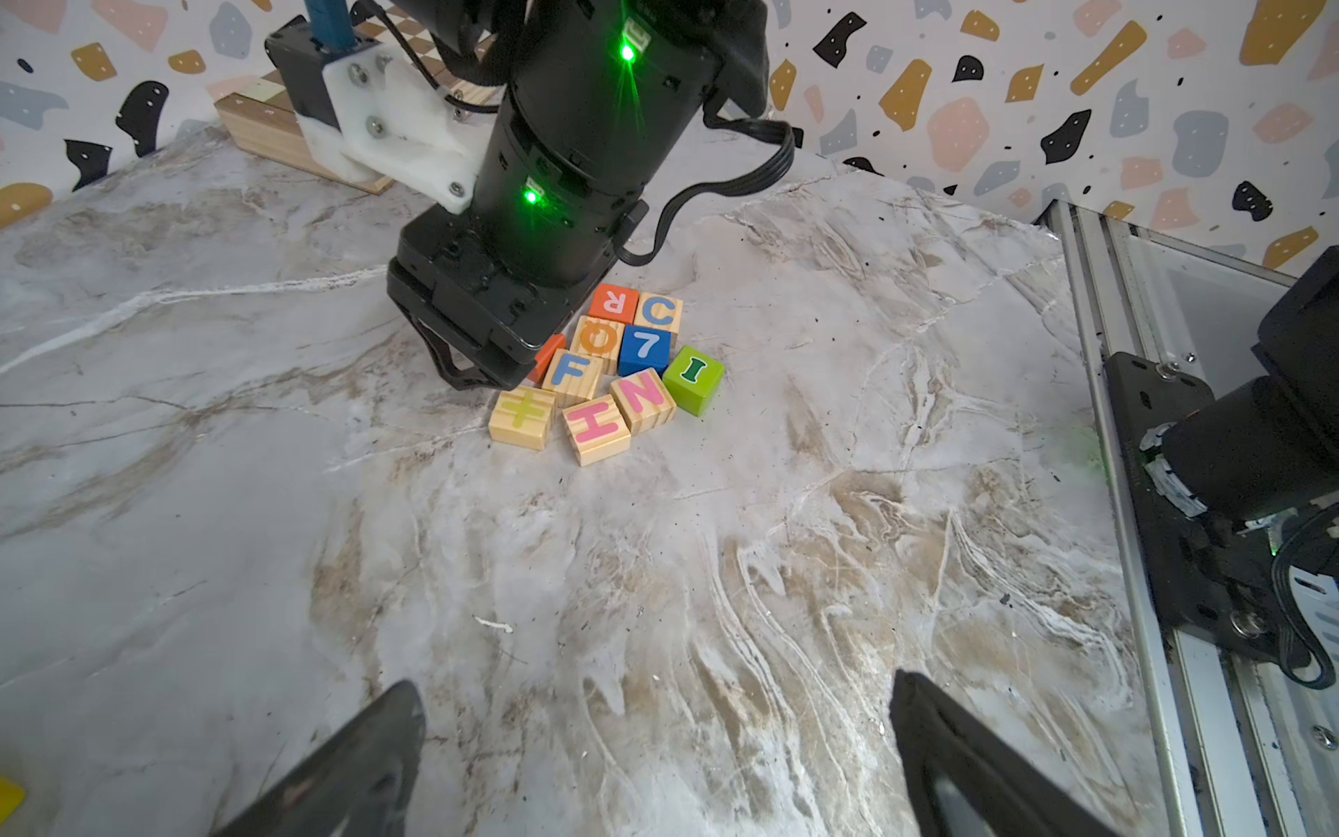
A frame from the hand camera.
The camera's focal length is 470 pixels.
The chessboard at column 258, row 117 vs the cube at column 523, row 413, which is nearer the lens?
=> The cube
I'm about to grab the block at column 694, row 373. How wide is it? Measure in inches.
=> Roughly 1.2 inches
